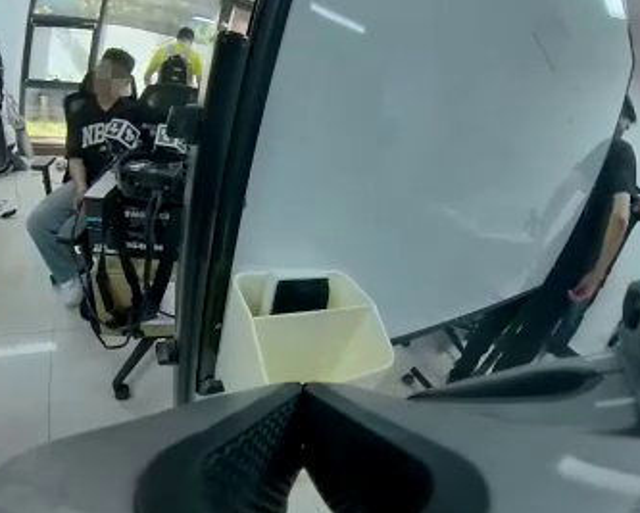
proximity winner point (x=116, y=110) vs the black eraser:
the black eraser
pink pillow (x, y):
not found
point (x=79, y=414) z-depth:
32.0 inches
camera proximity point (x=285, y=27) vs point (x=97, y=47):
point (x=285, y=27)
